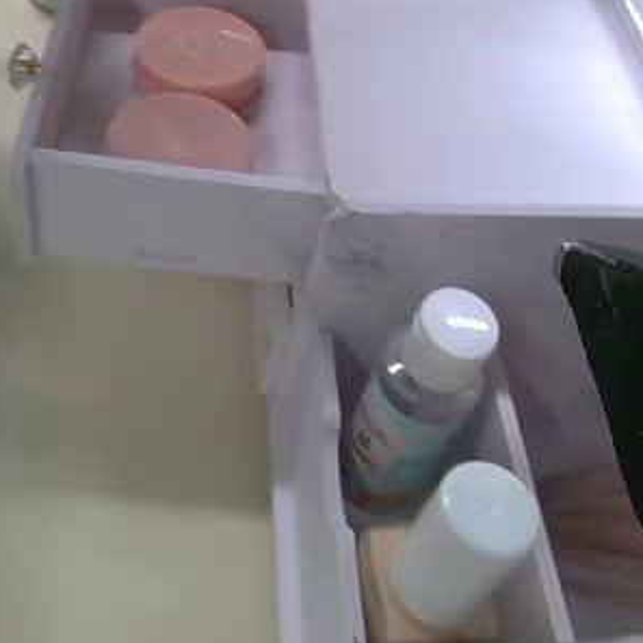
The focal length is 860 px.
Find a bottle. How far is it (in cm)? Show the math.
Pixel: (421, 397)
Endpoints: (371, 377), (460, 426)
Apparent size = sqrt((460 - 371)^2 + (426 - 377)^2) = 102 px
Physical size: about 2.8 cm
Distance = focal length * physical size / apparent size = 860 * 2.8 / 102 = 23.6 cm
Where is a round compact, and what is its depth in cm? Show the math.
Pixel: (165, 128)
Endpoints: (112, 122), (252, 137)
Apparent size = sqrt((252 - 112)^2 + (137 - 122)^2) = 141 px
Physical size: about 4.9 cm
Distance = focal length * physical size / apparent size = 860 * 4.9 / 141 = 29.9 cm
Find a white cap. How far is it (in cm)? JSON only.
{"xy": [473, 533], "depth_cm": 18.5}
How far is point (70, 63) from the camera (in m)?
0.317
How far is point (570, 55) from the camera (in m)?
0.290
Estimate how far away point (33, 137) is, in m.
0.263
